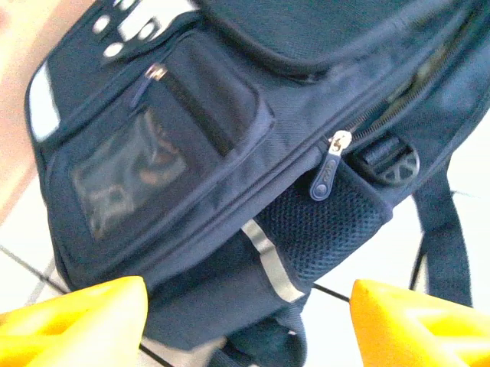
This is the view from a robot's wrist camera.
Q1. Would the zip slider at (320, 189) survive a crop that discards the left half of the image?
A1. yes

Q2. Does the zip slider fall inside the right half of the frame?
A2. yes

